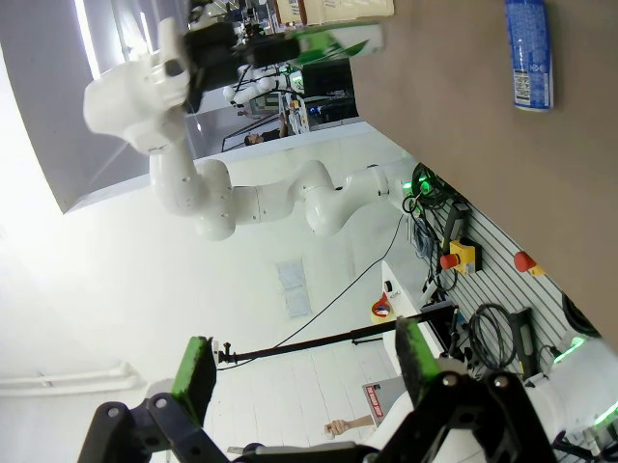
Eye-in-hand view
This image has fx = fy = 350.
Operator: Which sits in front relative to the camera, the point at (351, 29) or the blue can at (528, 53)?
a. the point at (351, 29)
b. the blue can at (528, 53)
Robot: b.
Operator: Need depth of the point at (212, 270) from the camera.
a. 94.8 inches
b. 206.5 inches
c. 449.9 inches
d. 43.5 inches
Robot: a.
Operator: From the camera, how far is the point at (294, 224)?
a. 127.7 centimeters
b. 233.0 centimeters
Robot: b.
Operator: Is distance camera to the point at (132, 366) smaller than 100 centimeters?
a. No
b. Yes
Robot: a.
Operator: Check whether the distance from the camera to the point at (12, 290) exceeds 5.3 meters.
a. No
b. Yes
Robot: a.
